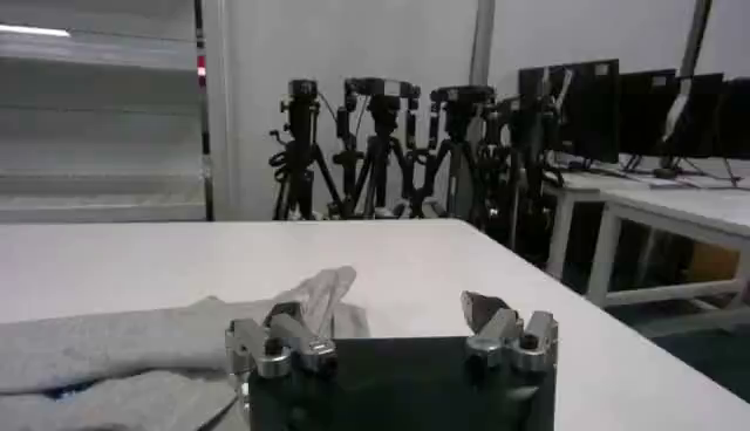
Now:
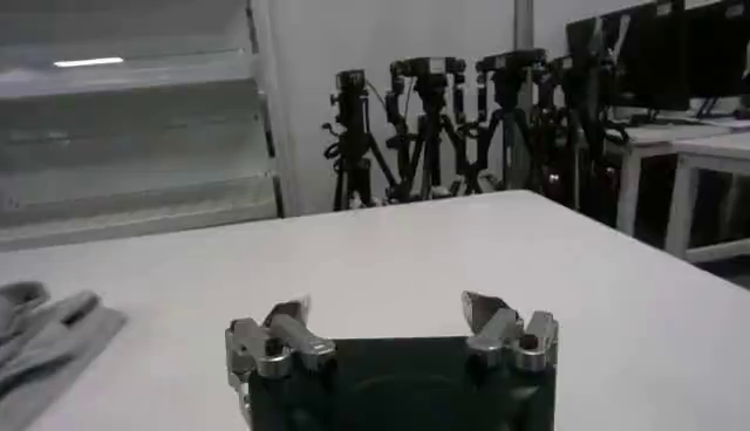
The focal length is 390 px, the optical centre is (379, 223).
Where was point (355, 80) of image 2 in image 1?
[306, 90]
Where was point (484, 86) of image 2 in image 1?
[437, 115]
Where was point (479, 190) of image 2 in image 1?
[422, 215]
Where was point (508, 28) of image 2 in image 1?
[465, 65]
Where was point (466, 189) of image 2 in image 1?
[410, 213]
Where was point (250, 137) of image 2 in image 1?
[189, 134]
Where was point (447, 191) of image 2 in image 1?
[390, 213]
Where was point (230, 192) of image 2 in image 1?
[159, 189]
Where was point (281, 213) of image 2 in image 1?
[211, 217]
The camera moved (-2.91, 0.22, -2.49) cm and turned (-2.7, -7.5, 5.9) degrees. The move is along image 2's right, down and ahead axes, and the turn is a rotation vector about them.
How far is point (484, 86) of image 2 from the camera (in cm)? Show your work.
In image 1: (437, 115)
Lens distortion: small
Corrected for the turn = (437, 115) rotated by (2.7, 7.5, -5.9) degrees = (479, 83)
Shift in x = 479 − 484 = -5 px, too small to triangulate
Depth by eye ≈ 141.6 cm
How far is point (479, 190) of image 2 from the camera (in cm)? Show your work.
In image 1: (422, 215)
Lens distortion: small
Corrected for the turn = (422, 215) rotated by (2.7, 7.5, -5.9) degrees = (473, 189)
Shift in x = 473 − 479 = -6 px, too small to triangulate
Depth by eye ≈ 137.1 cm
